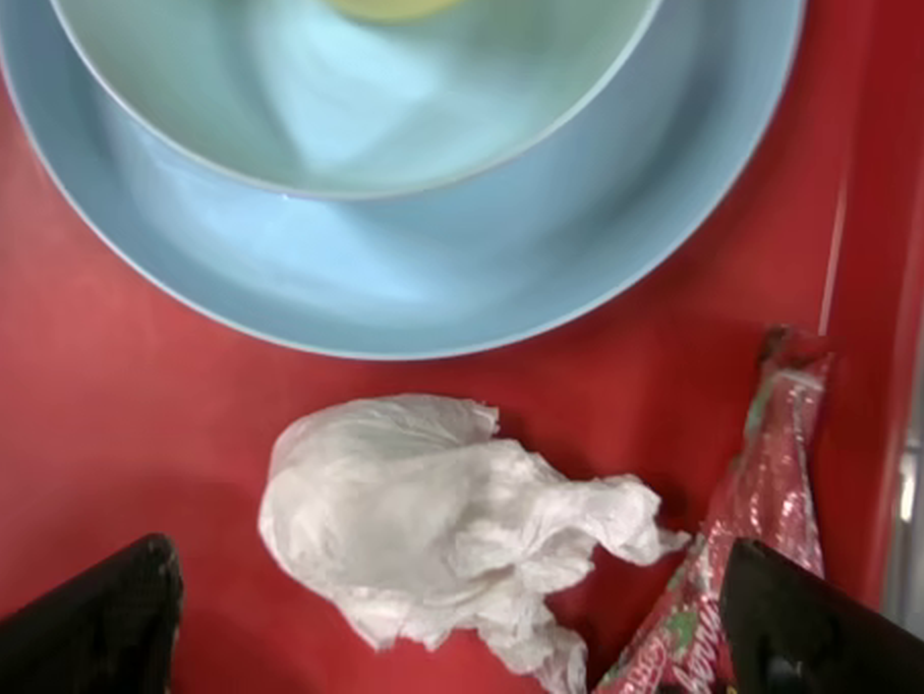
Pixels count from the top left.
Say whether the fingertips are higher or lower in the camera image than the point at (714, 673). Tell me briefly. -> The fingertips are higher in the camera image.
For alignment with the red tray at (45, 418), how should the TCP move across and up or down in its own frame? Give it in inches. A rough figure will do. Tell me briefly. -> Move 4in left and 1in down.
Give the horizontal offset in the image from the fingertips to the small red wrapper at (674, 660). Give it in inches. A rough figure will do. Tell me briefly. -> About 2in right, I think.
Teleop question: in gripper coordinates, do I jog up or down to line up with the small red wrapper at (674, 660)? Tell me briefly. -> You'd move down.
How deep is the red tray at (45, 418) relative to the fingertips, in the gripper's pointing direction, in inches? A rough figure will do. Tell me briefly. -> I'd say 3in.
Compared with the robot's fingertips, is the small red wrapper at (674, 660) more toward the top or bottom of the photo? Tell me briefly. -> The small red wrapper at (674, 660) is closer to the bottom edge than the robot's fingertips.
